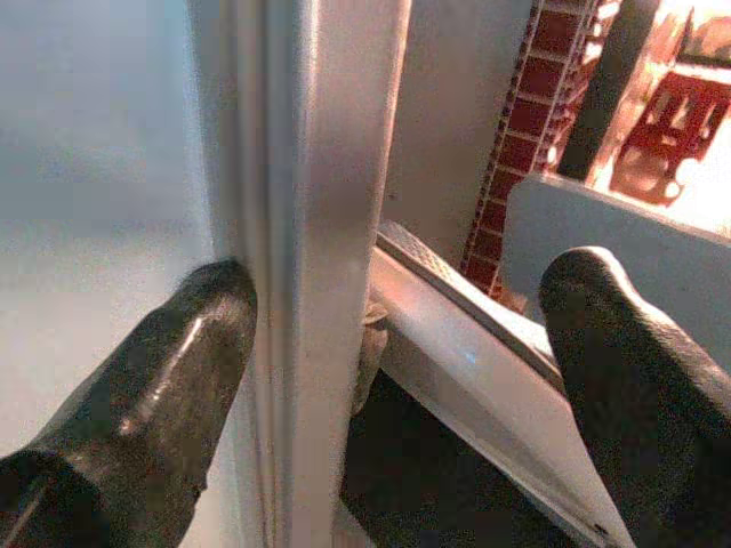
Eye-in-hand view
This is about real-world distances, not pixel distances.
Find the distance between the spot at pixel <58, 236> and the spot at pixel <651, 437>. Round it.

11 centimeters

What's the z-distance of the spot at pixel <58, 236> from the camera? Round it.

10 centimeters

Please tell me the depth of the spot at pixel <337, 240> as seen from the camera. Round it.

11 centimeters

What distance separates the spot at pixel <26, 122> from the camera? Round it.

8 centimeters

